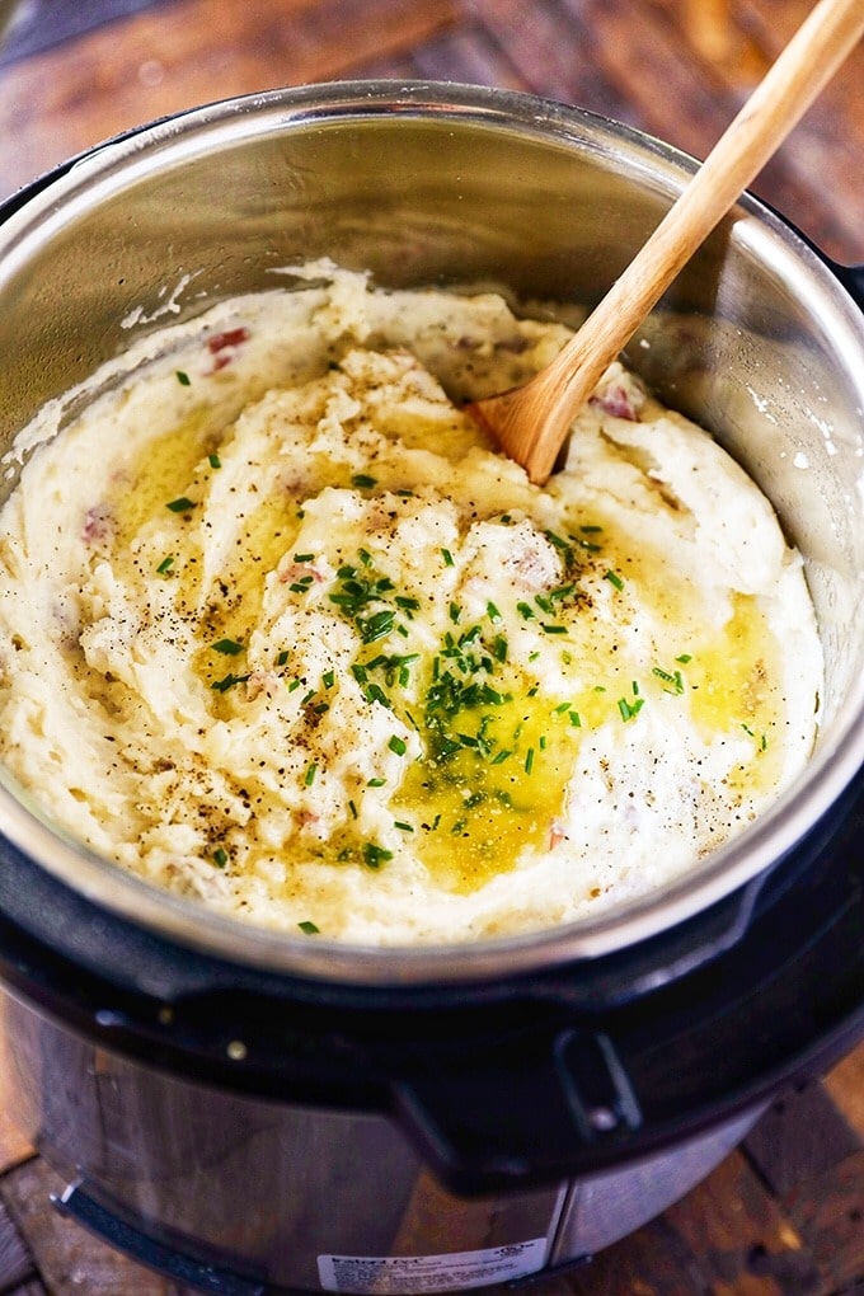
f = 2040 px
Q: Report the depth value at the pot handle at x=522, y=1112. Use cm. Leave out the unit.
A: 52.0
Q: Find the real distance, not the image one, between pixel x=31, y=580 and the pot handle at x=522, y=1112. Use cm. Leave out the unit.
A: 26.5
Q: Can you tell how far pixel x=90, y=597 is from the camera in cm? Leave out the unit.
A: 68.9
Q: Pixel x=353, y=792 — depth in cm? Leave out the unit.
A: 64.6
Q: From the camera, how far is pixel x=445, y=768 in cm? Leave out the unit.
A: 66.1
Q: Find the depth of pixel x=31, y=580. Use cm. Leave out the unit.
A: 68.1
